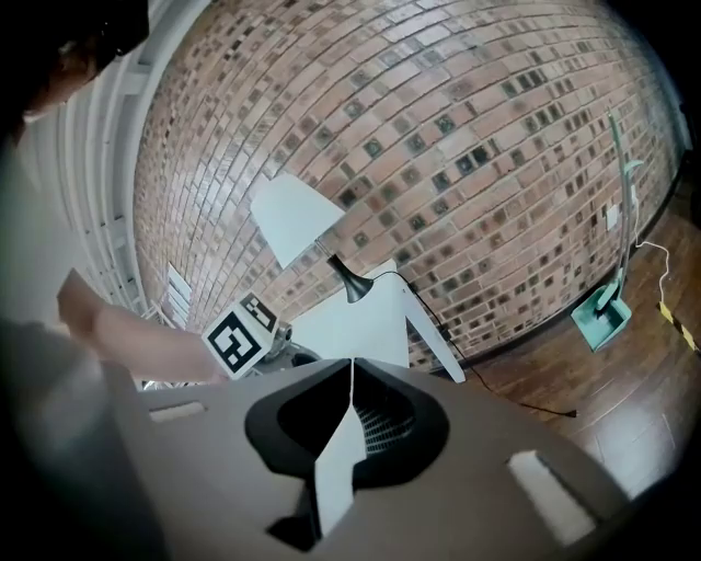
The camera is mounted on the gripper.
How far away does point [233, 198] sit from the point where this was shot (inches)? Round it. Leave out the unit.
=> 21
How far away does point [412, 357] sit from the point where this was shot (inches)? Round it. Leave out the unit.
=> 30
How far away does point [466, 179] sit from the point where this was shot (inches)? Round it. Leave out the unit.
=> 14
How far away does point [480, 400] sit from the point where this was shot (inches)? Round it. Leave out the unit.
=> 2
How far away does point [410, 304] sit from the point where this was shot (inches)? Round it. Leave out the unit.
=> 21
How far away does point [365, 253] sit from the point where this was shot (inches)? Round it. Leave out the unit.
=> 21
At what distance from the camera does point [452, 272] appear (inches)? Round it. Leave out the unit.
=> 20
